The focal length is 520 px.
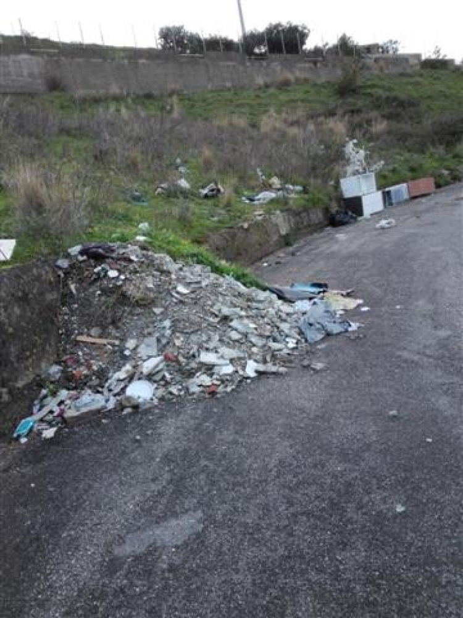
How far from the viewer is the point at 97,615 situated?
248 cm

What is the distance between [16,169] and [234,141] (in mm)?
8579

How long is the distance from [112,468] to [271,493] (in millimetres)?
1182

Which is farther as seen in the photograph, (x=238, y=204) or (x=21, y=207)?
(x=238, y=204)

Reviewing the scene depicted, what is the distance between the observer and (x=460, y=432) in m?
3.49

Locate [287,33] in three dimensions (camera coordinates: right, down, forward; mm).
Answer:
(3871, -18846, 35844)

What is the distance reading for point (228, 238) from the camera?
923 cm

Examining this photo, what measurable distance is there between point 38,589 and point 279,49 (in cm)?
3735

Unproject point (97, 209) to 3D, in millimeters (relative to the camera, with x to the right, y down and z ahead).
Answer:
(-1952, -1456, 7641)

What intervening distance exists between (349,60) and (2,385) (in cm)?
2860

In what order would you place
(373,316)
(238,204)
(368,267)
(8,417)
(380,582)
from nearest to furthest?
1. (380,582)
2. (8,417)
3. (373,316)
4. (368,267)
5. (238,204)

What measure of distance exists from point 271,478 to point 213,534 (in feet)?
1.91

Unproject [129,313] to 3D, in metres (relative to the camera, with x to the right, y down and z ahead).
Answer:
(-1.03, 0.04, 5.30)

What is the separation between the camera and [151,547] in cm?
286

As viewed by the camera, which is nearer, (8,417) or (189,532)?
(189,532)

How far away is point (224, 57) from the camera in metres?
26.1

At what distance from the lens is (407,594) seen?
2.36 meters

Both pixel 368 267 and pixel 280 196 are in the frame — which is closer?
pixel 368 267

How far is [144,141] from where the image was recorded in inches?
498

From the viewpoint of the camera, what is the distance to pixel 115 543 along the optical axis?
2.93m

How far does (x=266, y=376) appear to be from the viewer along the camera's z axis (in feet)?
15.8

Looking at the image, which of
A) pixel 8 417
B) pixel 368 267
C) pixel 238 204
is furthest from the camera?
pixel 238 204

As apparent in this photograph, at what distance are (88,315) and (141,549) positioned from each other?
2.80 metres
